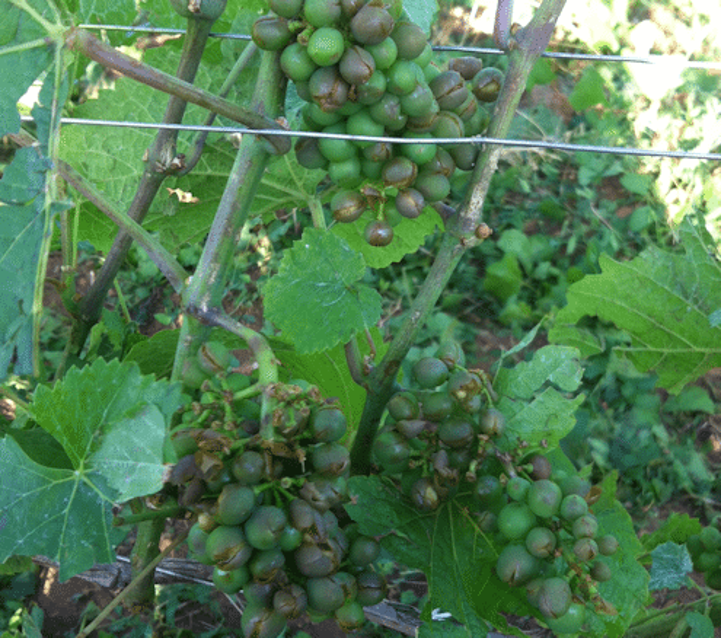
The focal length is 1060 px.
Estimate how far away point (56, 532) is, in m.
0.364
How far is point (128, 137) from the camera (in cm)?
47.5
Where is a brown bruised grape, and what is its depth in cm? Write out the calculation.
Pixel: (227, 548)
Opposite edges: (211, 532), (243, 564)
Apparent size = √((243 - 211)² + (564 - 532)²) = 45 px
Physical size ≈ 1.5 cm
Depth = focal length · physical size / apparent size = 1060 · 1.5 / 45 = 35.3 cm
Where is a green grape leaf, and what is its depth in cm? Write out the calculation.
Pixel: (111, 423)
Opposite edges: (56, 383), (162, 461)
Apparent size = √((162 - 56)² + (461 - 383)²) = 132 px
Physical size ≈ 4.5 cm
Depth = focal length · physical size / apparent size = 1060 · 4.5 / 132 = 36.1 cm
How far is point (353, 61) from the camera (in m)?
0.331
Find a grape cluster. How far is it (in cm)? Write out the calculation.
Pixel: (498, 488)
Opposite edges: (408, 392), (606, 608)
Apparent size = √((606 - 408)² + (608 - 392)²) = 293 px
Physical size ≈ 10.8 cm
Depth = focal length · physical size / apparent size = 1060 · 10.8 / 293 = 39.1 cm
